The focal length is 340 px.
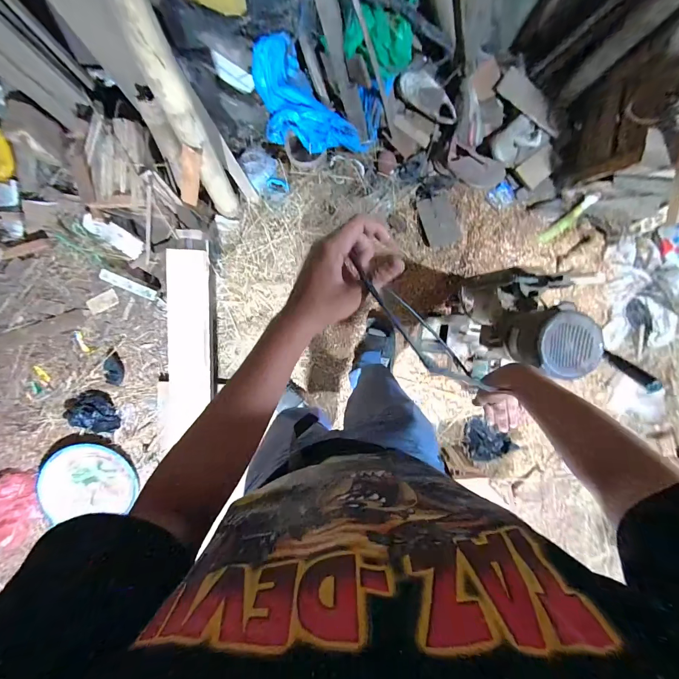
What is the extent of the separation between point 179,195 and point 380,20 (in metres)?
0.826

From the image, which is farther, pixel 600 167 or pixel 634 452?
pixel 600 167

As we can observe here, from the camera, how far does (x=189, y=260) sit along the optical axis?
3.669 feet

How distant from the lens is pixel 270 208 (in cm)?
122.3

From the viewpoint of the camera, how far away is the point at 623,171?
1.067m

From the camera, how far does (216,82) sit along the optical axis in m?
1.117

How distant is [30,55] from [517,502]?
7.517ft

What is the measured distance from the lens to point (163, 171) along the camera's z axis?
122.0 centimetres

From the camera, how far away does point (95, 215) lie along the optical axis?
4.071ft

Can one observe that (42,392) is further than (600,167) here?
Yes

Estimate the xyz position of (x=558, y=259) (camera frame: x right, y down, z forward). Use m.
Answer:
(0.831, -0.303, 1.269)

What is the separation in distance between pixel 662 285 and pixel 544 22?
991 mm

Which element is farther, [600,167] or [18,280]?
[18,280]

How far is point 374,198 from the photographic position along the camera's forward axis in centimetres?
125.3

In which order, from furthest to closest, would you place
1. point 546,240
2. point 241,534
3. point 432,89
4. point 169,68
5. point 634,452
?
point 546,240 > point 432,89 > point 169,68 > point 634,452 > point 241,534

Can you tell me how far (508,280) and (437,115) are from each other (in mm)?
725

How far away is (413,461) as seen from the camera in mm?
385

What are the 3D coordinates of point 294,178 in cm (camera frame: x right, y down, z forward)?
(-16.4, -58.2, 121.1)

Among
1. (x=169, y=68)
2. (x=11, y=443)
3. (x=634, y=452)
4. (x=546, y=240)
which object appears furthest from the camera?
(x=11, y=443)

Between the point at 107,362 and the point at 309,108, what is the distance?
3.977 ft

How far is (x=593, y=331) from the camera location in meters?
0.636

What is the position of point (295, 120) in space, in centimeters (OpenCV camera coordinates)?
(-14.1, -70.4, 107.8)

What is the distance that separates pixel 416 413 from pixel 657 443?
4.742ft
